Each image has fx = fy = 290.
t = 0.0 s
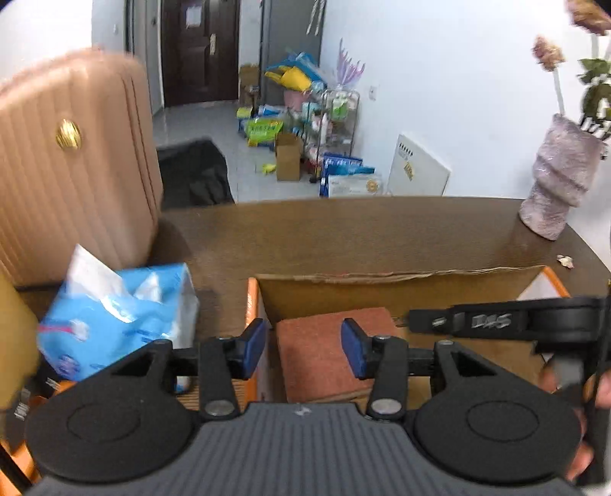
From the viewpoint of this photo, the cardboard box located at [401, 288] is 235 mm away.
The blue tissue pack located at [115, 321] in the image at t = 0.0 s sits 172 mm from the camera.
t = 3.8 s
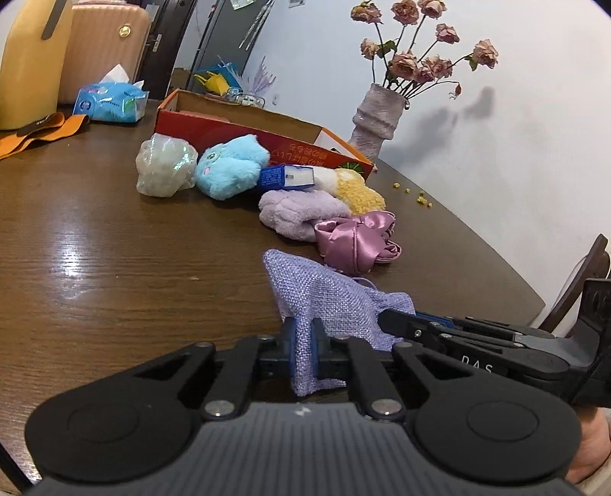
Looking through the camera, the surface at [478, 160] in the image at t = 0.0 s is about 835 mm away.
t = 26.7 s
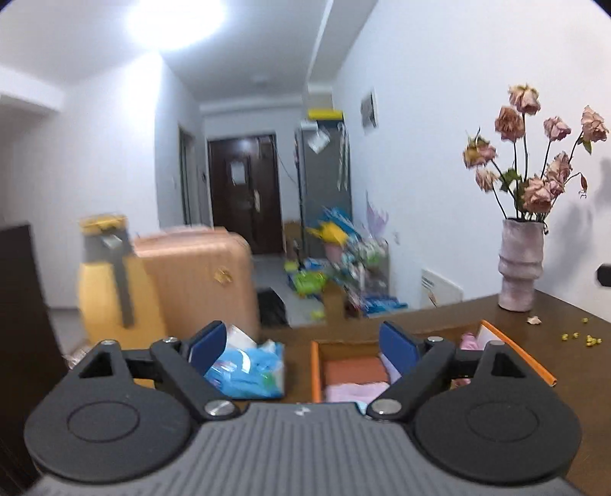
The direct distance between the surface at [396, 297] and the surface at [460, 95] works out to 1479 mm.
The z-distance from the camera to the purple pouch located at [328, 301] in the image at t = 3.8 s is 173 mm.
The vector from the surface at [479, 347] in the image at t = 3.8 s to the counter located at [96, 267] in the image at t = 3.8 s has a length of 257 mm.
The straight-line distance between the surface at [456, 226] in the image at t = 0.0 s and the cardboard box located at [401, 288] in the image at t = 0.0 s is 253 mm.
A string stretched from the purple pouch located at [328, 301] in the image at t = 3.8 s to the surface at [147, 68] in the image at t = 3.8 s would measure 4953 mm.
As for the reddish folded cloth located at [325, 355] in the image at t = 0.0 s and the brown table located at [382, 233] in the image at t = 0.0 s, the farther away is the brown table.
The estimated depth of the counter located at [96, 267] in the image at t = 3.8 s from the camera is 163 mm.
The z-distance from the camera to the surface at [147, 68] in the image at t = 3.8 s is 3265 mm.
